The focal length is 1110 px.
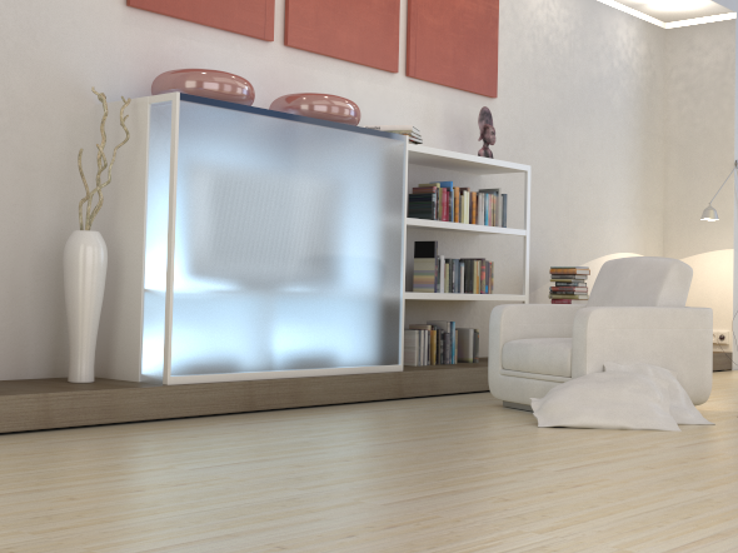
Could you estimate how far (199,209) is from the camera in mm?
5468

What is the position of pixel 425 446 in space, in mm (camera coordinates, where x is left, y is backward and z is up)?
(-234, -4536, -690)

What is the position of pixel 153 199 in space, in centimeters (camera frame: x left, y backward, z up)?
(104, -548, 37)

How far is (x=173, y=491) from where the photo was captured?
3463mm

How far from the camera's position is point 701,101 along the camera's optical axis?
393 inches

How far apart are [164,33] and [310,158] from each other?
107 centimetres

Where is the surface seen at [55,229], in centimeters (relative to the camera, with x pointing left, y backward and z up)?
(156, -568, 24)

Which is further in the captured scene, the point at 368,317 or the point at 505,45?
the point at 505,45

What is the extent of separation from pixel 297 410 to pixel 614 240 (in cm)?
464

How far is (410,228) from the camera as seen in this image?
761cm

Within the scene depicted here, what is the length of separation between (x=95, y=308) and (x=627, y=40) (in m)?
6.07

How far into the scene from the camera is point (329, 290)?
6109 mm

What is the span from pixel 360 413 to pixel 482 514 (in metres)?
2.64

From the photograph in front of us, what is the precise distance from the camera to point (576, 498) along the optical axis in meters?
3.38

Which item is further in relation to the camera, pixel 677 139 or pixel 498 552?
pixel 677 139

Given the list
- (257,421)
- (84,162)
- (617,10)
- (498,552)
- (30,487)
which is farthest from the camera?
(617,10)

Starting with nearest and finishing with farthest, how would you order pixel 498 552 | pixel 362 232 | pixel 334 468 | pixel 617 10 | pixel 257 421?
pixel 498 552, pixel 334 468, pixel 257 421, pixel 362 232, pixel 617 10

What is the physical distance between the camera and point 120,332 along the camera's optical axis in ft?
18.4

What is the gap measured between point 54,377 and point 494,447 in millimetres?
2385

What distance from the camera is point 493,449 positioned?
4.45 m

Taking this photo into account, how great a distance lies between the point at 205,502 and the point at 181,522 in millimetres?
284

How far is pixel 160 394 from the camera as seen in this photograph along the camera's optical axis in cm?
528

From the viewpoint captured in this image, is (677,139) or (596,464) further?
(677,139)
